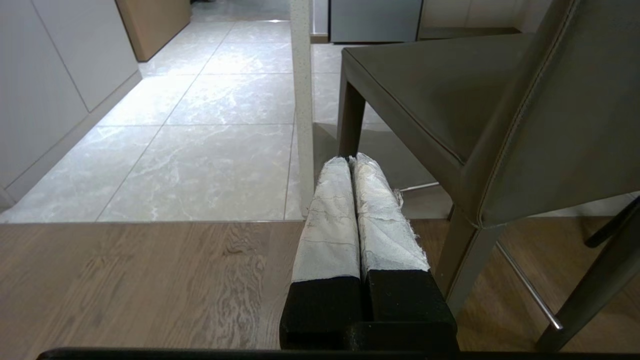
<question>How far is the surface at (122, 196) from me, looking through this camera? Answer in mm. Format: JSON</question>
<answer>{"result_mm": 1100}</answer>
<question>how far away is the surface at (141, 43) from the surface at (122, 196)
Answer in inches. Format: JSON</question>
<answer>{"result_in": 52.6}</answer>
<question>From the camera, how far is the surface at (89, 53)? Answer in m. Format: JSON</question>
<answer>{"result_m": 1.407}</answer>
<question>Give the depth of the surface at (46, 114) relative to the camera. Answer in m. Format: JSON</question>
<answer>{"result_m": 1.193}</answer>
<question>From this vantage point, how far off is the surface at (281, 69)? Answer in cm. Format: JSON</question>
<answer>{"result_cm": 191.8}</answer>
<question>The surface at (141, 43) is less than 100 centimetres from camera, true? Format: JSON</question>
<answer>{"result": false}</answer>
